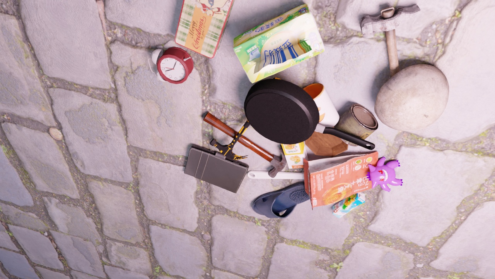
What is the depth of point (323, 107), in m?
0.91
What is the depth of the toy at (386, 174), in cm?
105.5
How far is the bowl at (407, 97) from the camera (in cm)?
84.4
